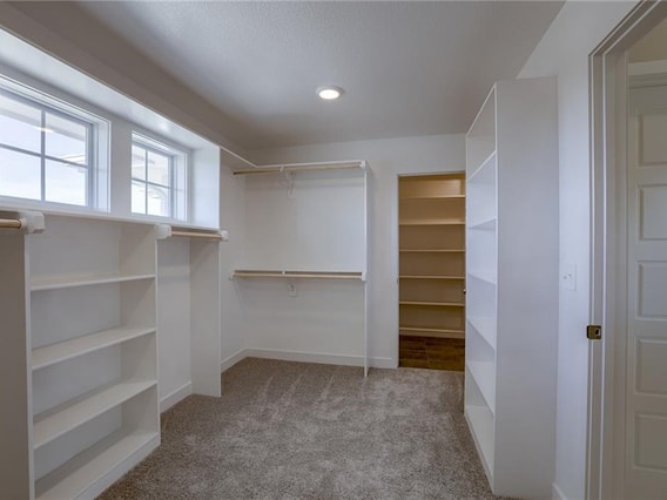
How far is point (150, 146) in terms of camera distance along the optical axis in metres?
2.51

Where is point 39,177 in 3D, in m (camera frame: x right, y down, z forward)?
(-1.60, -0.39, 1.73)

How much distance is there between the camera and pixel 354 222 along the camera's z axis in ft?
11.4

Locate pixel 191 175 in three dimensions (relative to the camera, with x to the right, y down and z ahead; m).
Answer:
(-1.21, -0.64, 2.72)

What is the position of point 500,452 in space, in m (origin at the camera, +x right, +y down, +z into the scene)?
(0.87, 1.06, 1.66)

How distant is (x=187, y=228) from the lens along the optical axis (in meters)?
2.40

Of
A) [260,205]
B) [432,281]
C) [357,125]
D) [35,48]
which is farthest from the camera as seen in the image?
[432,281]

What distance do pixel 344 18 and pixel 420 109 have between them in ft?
4.32

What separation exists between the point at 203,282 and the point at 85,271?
0.96 m

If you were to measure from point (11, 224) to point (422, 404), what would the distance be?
2.80 m

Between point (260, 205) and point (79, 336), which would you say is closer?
point (79, 336)

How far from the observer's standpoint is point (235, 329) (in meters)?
3.56

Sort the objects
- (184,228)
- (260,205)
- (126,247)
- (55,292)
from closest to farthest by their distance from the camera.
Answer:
(55,292) → (126,247) → (184,228) → (260,205)

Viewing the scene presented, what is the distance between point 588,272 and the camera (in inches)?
52.2

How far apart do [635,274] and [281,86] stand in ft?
7.77

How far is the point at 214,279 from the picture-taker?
2.72m

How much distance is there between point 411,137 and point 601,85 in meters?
2.20

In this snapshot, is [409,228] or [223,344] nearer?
[223,344]

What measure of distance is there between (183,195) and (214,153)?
0.48m

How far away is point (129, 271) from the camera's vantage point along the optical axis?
2.00 metres

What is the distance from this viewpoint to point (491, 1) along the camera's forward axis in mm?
1501

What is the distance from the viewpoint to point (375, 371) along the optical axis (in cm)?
337
